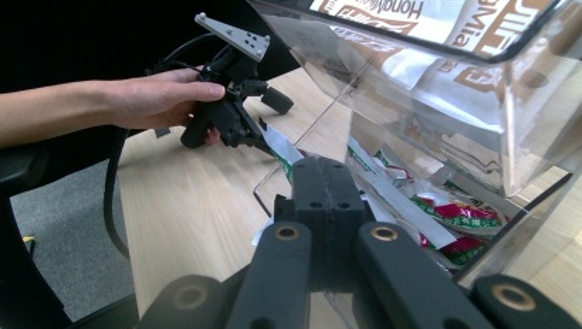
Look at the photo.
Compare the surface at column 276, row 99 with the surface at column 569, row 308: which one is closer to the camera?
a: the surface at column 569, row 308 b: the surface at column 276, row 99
a
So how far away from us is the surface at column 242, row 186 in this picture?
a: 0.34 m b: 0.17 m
a
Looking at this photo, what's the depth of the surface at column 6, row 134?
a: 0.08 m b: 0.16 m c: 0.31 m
c
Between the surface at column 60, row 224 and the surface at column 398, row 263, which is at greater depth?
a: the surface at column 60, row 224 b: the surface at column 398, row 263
a
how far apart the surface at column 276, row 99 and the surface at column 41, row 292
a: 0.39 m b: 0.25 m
a
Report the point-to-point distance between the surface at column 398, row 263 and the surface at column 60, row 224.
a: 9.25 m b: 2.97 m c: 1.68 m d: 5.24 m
c
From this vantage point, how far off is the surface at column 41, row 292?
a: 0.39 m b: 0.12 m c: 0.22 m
a
